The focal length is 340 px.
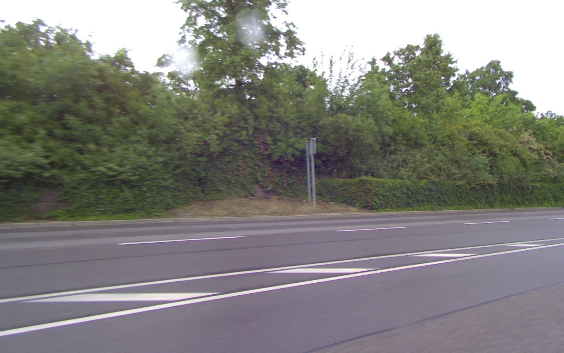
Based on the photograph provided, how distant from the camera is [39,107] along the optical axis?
10.8 m

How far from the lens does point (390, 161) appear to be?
18221 millimetres

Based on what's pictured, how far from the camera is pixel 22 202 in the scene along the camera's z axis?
986 centimetres

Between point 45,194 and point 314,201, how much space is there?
9959 mm

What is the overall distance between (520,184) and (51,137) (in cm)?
2511

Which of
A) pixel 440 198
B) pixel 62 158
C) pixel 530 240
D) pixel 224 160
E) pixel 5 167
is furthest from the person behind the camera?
pixel 440 198

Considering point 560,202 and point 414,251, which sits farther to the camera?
point 560,202

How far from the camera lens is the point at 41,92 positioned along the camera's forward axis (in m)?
11.7

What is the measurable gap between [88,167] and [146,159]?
5.95 feet

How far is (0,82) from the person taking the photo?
11.0 meters

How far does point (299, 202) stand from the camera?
15.0m

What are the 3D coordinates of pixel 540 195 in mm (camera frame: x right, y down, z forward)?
(17169, 1194, 22476)

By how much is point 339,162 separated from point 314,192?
2459mm

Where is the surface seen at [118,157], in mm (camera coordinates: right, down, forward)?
(-5471, -595, 11258)

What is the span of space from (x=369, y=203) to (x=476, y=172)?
812cm

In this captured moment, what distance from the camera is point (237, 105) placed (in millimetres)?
15617

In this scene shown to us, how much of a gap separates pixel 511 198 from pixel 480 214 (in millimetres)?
7811

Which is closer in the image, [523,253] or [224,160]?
[523,253]

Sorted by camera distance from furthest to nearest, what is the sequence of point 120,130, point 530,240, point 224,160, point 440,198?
point 440,198 → point 224,160 → point 120,130 → point 530,240

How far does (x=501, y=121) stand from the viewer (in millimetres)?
25663

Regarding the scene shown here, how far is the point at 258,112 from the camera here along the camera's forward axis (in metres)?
15.6

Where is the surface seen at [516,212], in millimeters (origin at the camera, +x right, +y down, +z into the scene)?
(11345, 1684, 16313)

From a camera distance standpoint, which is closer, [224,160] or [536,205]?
[224,160]
